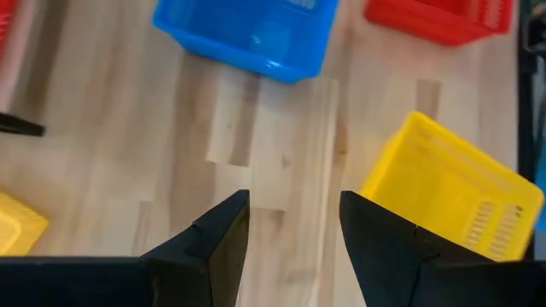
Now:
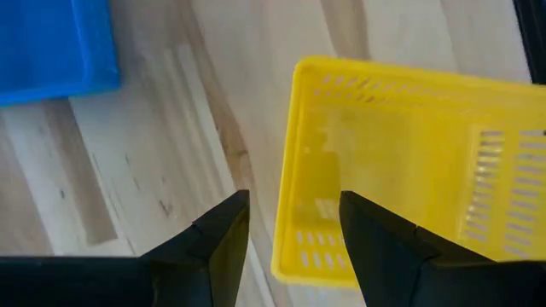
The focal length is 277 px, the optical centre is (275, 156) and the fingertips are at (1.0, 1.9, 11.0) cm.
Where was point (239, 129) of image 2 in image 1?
[347, 138]
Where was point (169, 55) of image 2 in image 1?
[326, 82]
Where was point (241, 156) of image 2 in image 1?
[342, 154]
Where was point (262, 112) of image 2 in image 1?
[364, 135]
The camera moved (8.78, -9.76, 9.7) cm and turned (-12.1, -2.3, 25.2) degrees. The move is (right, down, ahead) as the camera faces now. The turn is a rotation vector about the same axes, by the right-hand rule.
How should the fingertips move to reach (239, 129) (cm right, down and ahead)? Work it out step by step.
Same point in image 1: (347, 138)
Lens distortion: small
Corrected for the turn = (347, 138) rotated by (12.1, 2.3, -25.2) degrees = (334, 45)
Parallax in x = 334 − 239 = 95 px
Pixels from centre = 334 − 275 = 59 px
Depth = (focal length × move right − pixels from centre × move ahead) ÷ parallax = (277 × 8.78 − 59 × 9.7) ÷ 95 = (2432.06 − 572.3) ÷ 95 = 1859.76 ÷ 95 = 19.6 cm
Right of the camera = (x − centre x) × depth ÷ focal length = (239 − 275) × 19.6 ÷ 277 = -2.5 cm
Down from the camera = (y − centre y) × depth ÷ focal length = (129 − 156) × 19.6 ÷ 277 = -1.9 cm
Offset = (right, down, depth) − fingertips = (-2.5, -1.9, 19.6) − (1.0, 1.9, 11.0) = (-3.5, -3.8, 8.6) cm
Between the fingers? no
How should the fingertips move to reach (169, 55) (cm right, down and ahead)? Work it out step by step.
Same point in image 1: (326, 82)
Lens distortion: small
Corrected for the turn = (326, 82) rotated by (12.1, 2.3, -25.2) degrees = (289, -4)
Parallax in x = 289 − 169 = 120 px
Pixels from centre = 289 − 275 = 14 px
Depth = (focal length × move right − pixels from centre × move ahead) ÷ parallax = (277 × 8.78 − 14 × 9.7) ÷ 120 = (2432.06 − 135.8) ÷ 120 = 2296.26 ÷ 120 = 19.1 cm
Right of the camera = (x − centre x) × depth ÷ focal length = (169 − 275) × 19.1 ÷ 277 = -7.3 cm
Down from the camera = (y − centre y) × depth ÷ focal length = (55 − 156) × 19.1 ÷ 277 = -7.0 cm
Offset = (right, down, depth) − fingertips = (-7.3, -7.0, 19.1) − (1.0, 1.9, 11.0) = (-8.3, -8.9, 8.1) cm
Between the fingers? no
